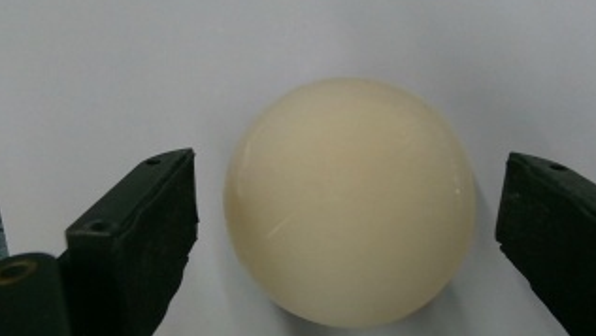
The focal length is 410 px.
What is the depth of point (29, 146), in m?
0.143
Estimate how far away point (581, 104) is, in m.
0.137
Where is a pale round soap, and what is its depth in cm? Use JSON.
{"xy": [349, 189], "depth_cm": 10.4}
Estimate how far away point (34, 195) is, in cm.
13.9
